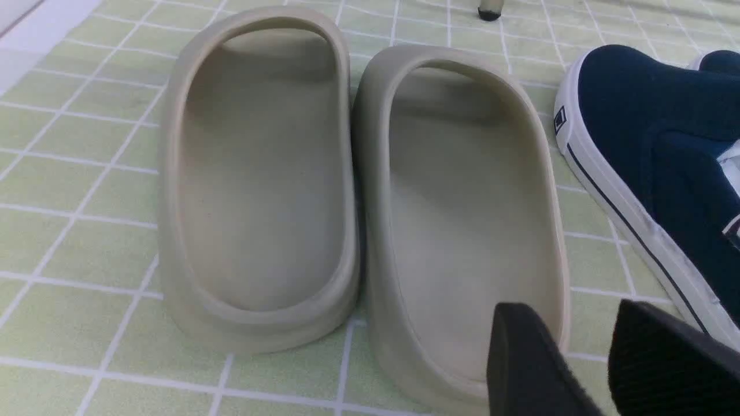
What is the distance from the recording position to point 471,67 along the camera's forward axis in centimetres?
27.6

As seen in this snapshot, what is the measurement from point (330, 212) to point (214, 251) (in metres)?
0.056

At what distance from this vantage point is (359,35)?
1.502 feet

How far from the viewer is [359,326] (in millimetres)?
244

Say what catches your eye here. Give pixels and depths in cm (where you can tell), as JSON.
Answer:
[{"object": "green checked cloth", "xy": [70, 231], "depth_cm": 25.5}, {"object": "navy slip-on shoe", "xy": [652, 144]}]

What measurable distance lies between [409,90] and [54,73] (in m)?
0.235

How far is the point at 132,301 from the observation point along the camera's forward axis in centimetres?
23.4

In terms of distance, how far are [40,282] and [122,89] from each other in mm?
158

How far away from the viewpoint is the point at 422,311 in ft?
0.770

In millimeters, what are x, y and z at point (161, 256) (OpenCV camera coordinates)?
(-90, 18, 223)

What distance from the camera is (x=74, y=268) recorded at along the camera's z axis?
241mm

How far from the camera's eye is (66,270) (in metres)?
0.240

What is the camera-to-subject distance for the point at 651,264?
30.6 centimetres

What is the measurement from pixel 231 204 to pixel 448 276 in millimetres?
113

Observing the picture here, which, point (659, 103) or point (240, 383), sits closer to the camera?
point (240, 383)

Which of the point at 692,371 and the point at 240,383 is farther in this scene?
the point at 240,383

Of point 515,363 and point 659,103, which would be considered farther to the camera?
point 659,103

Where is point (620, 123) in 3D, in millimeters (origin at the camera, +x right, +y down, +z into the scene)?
(159, -58, 337)
